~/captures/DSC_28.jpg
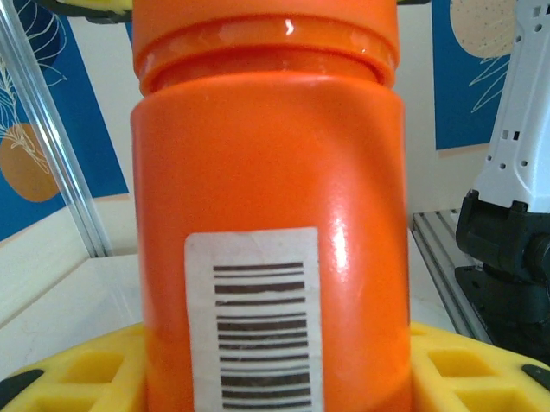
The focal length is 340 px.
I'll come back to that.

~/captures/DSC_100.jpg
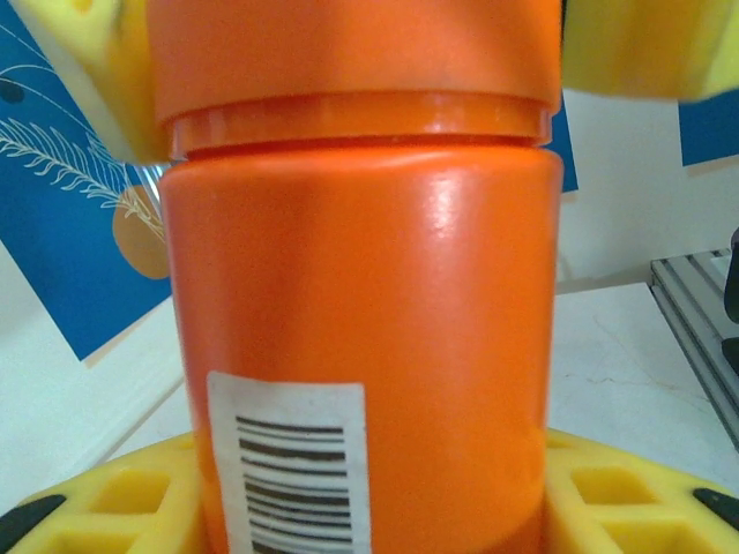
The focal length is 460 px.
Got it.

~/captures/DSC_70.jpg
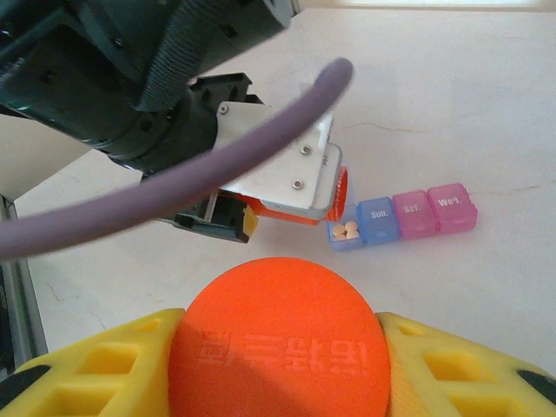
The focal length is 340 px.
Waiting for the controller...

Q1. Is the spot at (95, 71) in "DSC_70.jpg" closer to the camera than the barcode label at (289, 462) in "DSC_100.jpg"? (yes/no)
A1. No

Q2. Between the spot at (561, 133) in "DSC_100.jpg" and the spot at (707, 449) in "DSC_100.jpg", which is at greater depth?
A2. The spot at (561, 133) in "DSC_100.jpg"

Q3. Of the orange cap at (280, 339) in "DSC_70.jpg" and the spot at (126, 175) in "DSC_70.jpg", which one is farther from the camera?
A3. The spot at (126, 175) in "DSC_70.jpg"

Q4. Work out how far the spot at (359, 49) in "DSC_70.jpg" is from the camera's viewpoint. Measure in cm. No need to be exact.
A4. 55 cm

